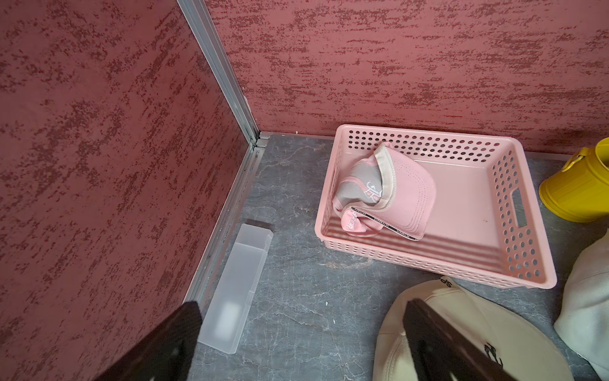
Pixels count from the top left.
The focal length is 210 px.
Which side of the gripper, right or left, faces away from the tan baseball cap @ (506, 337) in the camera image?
left
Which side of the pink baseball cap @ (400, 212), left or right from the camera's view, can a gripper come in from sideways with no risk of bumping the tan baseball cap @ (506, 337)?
left
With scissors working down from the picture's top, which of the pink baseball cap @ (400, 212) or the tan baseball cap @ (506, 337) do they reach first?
the pink baseball cap
